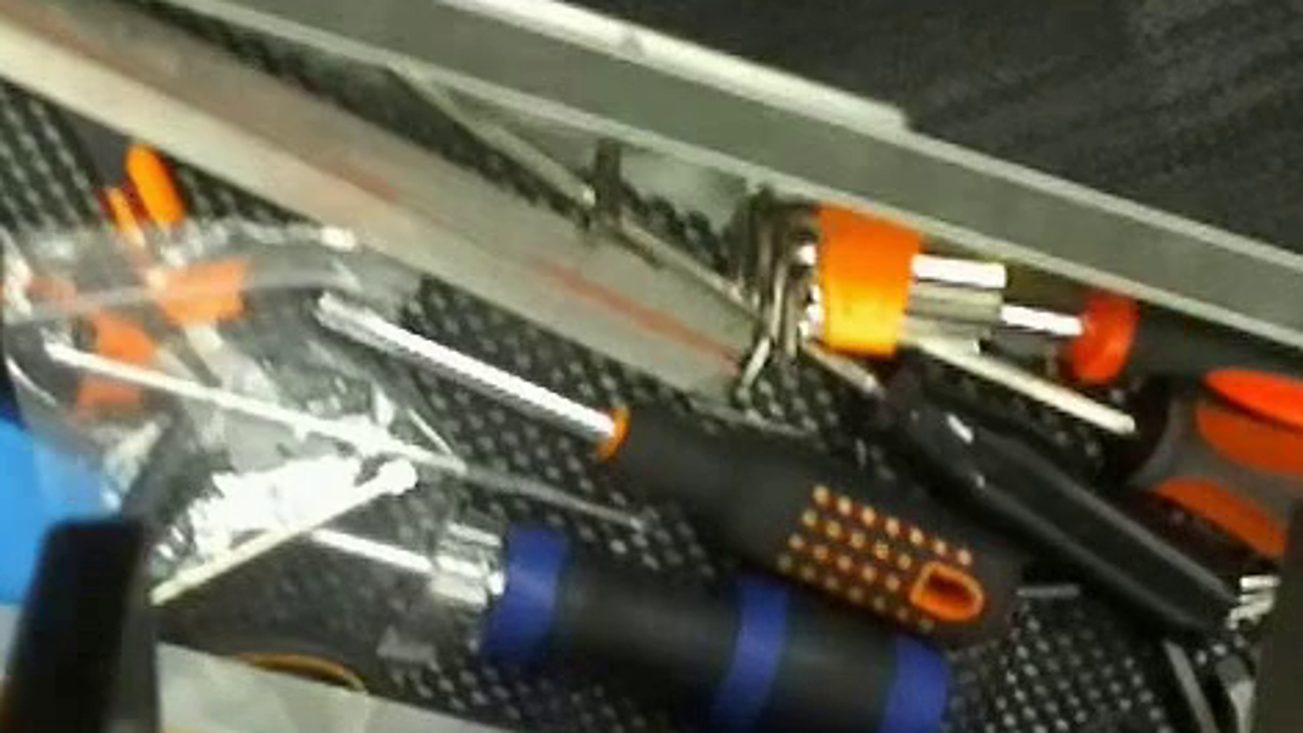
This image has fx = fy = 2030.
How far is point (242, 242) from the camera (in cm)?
49.7
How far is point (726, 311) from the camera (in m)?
0.510
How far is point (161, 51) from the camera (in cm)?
47.3
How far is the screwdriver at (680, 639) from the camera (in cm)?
51.1
